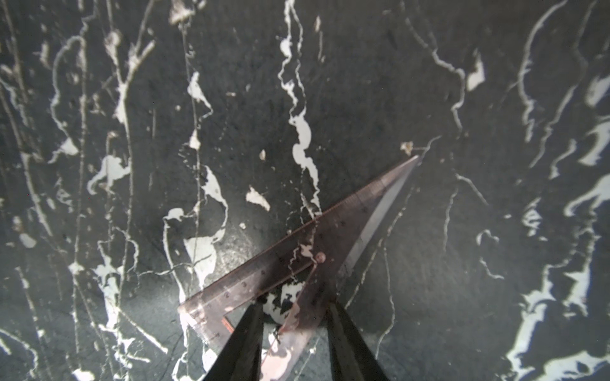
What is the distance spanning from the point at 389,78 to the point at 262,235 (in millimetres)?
75

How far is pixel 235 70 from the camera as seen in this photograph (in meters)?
0.078

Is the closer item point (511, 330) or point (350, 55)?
point (350, 55)

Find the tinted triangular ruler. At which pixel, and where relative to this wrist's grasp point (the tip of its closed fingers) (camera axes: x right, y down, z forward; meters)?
(330, 230), offset (0.009, -0.036, -0.005)

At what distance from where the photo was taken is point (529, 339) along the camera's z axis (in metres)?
0.097

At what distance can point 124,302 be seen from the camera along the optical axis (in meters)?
0.103

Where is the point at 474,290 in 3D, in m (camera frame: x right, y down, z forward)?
(0.078, 0.039, 0.093)

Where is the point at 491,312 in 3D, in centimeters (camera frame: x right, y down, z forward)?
(8.7, 4.9, 9.5)

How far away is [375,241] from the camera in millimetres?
90

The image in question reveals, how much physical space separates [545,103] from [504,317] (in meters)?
0.084

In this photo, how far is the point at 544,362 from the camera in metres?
0.099

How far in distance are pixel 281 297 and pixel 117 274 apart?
0.078 metres

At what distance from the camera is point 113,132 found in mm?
85

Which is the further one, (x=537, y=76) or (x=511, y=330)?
(x=511, y=330)

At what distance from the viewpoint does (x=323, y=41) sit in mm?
75

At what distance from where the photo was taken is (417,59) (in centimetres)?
7.4

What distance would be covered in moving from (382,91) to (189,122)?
0.240ft
